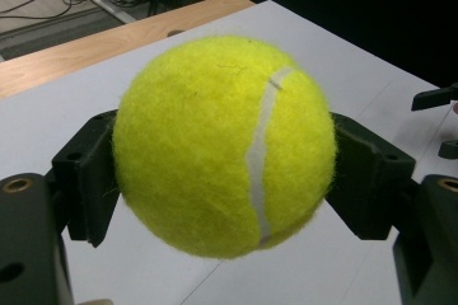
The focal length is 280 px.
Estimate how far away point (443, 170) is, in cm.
35.0
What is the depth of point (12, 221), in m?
0.060
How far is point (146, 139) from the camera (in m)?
0.059
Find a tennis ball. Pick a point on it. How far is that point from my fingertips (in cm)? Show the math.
Where the fingertips would meet: at (211, 140), depth ~ 10.8 cm
Tennis ball: at (224, 149), depth ~ 5.4 cm
Ahead = object depth - fingertip depth = 5.4 - 10.8 = -5.4 cm
Right of the fingertips ~ 0.0 cm
Down from the fingertips ~ 0.4 cm
Total distance = sqrt(ahead**2 + right**2 + down**2) = sqrt((-5.4)**2 + 0.0**2 + 0.4**2) = 5.4 cm
